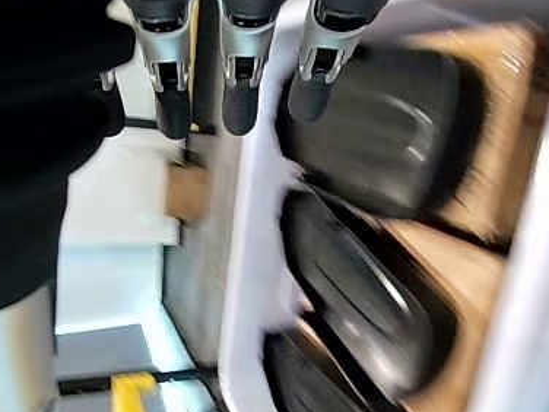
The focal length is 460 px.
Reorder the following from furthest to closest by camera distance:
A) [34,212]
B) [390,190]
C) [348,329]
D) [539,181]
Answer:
[348,329] → [390,190] → [539,181] → [34,212]

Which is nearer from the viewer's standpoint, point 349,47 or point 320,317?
point 349,47

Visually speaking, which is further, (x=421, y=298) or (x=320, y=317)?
(x=320, y=317)

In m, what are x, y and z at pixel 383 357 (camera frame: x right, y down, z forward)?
(0.094, 0.134, 0.426)

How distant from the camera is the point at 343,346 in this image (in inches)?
18.66

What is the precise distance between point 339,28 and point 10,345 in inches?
4.08

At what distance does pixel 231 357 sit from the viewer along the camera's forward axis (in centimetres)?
61.6

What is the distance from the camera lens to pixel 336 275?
484 mm

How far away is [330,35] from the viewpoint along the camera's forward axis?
0.410 feet

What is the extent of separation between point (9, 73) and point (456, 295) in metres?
0.38

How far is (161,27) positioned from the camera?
5.00 inches

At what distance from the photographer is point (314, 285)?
51.6 cm

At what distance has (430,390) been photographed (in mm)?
407

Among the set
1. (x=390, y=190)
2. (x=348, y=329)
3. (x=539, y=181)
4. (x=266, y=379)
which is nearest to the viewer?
(x=539, y=181)

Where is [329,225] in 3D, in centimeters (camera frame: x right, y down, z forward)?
(5.5, 2.1, 48.9)

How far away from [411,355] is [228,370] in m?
0.29

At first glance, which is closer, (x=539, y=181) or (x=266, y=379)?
(x=539, y=181)

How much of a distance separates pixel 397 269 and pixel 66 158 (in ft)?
1.26

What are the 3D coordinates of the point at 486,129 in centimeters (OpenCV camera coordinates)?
(13.3, -4.9, 31.5)

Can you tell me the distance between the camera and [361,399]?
0.45m

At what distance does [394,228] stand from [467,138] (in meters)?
0.13

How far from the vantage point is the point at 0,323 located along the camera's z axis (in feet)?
0.20

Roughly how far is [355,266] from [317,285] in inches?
2.63
